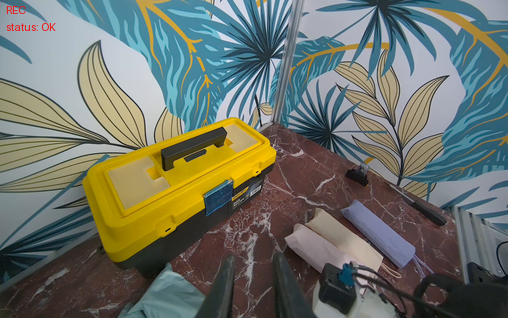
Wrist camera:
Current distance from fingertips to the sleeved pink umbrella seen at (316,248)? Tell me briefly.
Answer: It's 36.3 cm.
